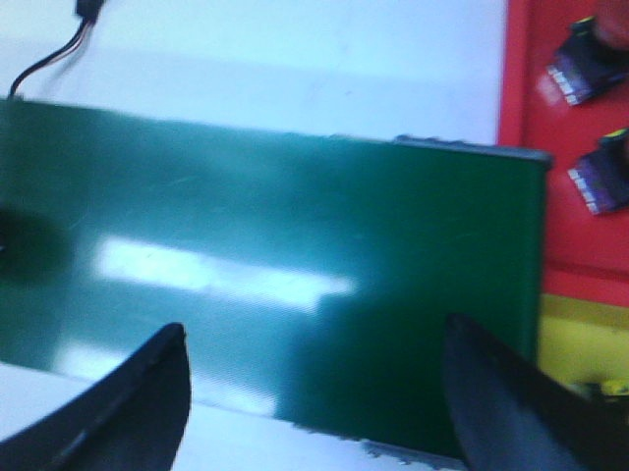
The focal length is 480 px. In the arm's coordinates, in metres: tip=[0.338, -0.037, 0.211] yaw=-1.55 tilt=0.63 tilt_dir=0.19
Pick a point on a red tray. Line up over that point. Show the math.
Red tray: at (586, 267)
Where the gripper would land: (349, 354)
Error right in the image ~ 0.139 m
Error up in the image ~ 0.046 m
Image right, in the arm's axes = (cos(yaw), sin(yaw)) = (cos(-1.55), sin(-1.55)) = (0.021, -1.000)
Image up, in the arm's axes = (-sin(yaw), cos(yaw)) = (1.000, 0.021)
Move = error right * image right + error up * image up = 0.139 * (0.021, -1.000) + 0.046 * (1.000, 0.021) = (0.049, -0.138) m
Target = tip + move = (0.338, -0.037) + (0.049, -0.138) = (0.387, -0.175) m
Length of the move = sqrt(0.049**2 + (-0.138)**2) = 0.146 m
Lined up before moving (within 0.02 m)? 0.146 >= 0.02, so no
